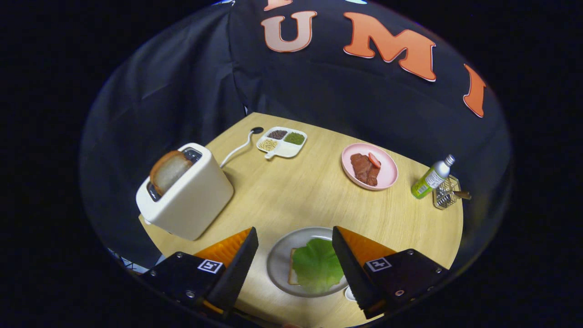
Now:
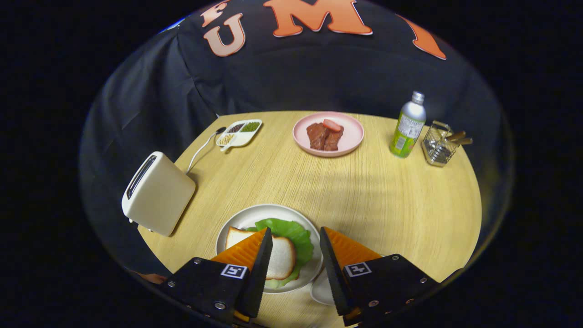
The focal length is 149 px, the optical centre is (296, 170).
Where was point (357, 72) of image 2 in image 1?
[404, 114]
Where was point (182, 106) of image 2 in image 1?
[213, 90]
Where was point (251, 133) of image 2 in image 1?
[297, 146]
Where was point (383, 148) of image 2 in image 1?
[407, 188]
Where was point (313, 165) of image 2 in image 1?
[356, 193]
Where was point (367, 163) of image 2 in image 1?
[394, 199]
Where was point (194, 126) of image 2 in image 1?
[218, 114]
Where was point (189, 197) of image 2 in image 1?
[226, 201]
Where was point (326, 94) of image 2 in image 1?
[368, 124]
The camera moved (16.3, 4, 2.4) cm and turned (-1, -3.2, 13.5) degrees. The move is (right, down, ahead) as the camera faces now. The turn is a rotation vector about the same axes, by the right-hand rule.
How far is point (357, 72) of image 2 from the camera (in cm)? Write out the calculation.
Same point in image 1: (404, 114)
Lens distortion: too large to triangulate
Estimated depth ~ 38.2 cm
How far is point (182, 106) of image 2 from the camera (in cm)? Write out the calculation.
Same point in image 1: (213, 90)
Lens distortion: too large to triangulate
Estimated depth ~ 69.1 cm
